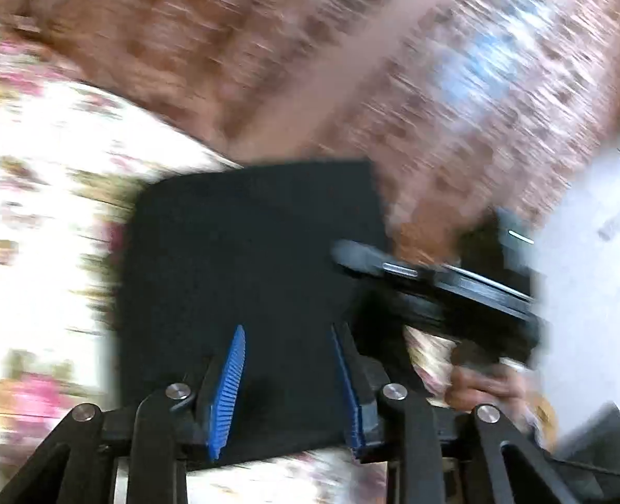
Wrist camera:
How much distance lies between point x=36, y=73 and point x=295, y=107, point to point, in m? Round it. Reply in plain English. Just about 0.46 m.
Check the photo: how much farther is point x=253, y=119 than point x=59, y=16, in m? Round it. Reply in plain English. I'd say 0.29 m.
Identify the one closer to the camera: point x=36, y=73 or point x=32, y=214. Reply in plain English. Going with point x=32, y=214.
